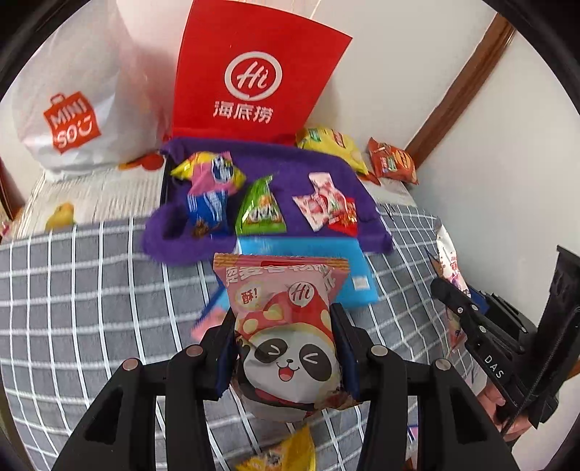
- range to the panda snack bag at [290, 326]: 0.085 m.
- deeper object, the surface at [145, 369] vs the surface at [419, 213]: The surface at [419, 213].
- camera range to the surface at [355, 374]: 0.070 m.
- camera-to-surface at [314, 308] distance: 0.092 m.
